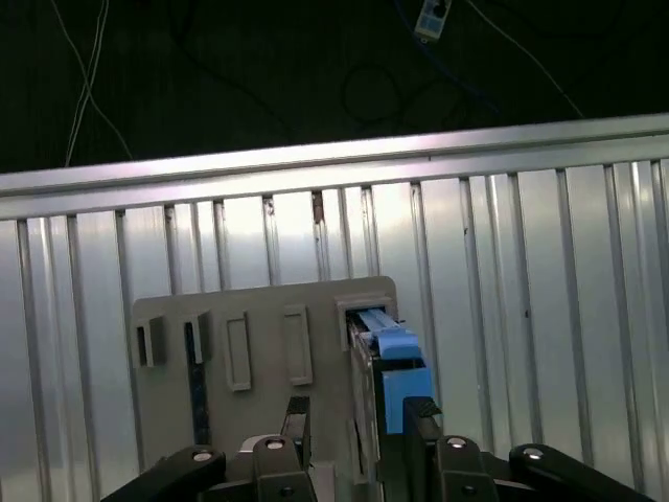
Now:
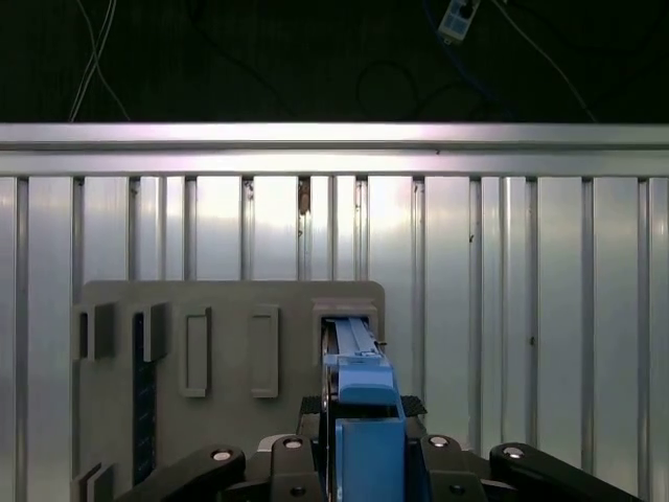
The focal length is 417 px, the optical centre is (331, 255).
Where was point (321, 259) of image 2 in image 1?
[338, 261]
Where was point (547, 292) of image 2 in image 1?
[535, 270]
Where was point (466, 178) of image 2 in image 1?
[456, 179]
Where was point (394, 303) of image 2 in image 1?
[404, 293]
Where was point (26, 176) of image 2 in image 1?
[74, 213]
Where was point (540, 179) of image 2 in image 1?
[520, 174]
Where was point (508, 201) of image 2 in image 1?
[494, 195]
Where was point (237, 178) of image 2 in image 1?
[258, 197]
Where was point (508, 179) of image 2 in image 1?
[492, 176]
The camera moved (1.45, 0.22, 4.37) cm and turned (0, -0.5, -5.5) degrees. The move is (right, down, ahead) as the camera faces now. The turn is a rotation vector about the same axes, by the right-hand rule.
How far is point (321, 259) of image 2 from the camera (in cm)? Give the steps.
In image 1: (338, 261)
Lens distortion: small
Without the rotation = (338, 261) rotated by (0, 0.5, 5.5) degrees = (341, 262)
Disparity in x = 341 − 321 = 20 px
Pixels from centre = 341 − 331 = 10 px
Depth = (focal length × move right − pixels from centre × move ahead) / disparity = (417 × 1.45 − 10 × 4.37) / 20 = (604.65 − 43.7) / 20 = 560.95 / 20 = 28.0 cm
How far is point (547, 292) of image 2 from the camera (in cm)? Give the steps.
In image 1: (535, 270)
Lens distortion: small
Without the rotation = (535, 270) rotated by (0, 0.5, 5.5) degrees = (537, 290)
Disparity in x = 537 − 547 = -10 px
Pixels from centre = 537 − 331 = 206 px
Depth = (focal length × move right − pixels from centre × move ahead) / disparity = (417 × 1.45 − 206 × 4.37) / (-10) = (604.65 − 900.22) / (-10) = -295.57 / (-10) = 29.6 cm
